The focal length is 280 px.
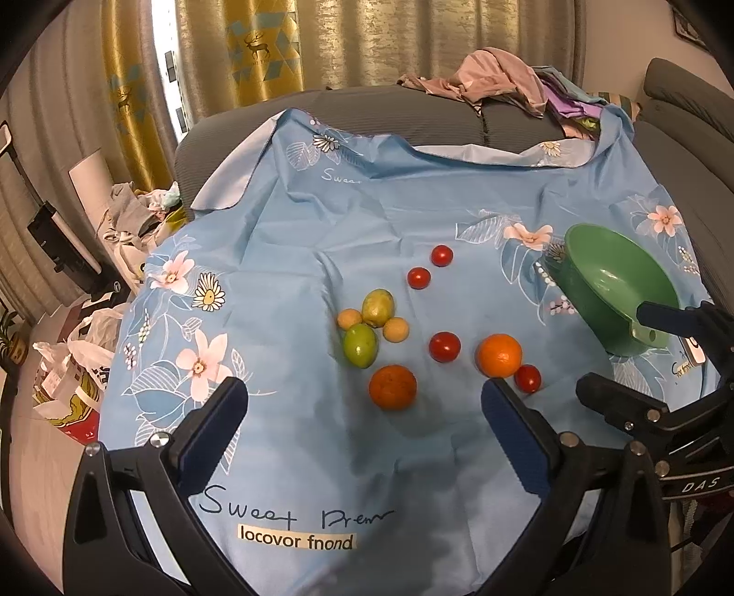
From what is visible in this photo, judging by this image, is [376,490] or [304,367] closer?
[376,490]

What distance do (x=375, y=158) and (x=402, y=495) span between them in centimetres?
56.8

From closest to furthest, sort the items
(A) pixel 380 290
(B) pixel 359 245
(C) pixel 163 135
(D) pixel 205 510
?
(D) pixel 205 510 → (A) pixel 380 290 → (B) pixel 359 245 → (C) pixel 163 135

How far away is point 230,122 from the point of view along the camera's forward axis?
1.621ft

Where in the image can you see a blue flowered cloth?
(294,220)

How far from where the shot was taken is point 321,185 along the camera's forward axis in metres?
0.54

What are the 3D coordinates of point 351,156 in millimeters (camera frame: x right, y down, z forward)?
(-36, -299, 535)

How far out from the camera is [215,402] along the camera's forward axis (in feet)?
0.28

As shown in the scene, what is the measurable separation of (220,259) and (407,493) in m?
0.39

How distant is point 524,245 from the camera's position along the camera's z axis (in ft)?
1.15

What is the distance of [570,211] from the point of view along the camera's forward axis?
1.564 ft

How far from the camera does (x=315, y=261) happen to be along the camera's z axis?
1.119 ft

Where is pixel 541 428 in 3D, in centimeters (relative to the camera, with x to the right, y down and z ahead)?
(5.5, 4.1, 7.0)

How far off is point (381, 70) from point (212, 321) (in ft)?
3.32

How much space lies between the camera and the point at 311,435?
0.737ft

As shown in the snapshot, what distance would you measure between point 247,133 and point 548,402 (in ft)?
2.25

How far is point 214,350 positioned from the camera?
288mm

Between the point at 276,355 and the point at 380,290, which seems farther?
the point at 380,290
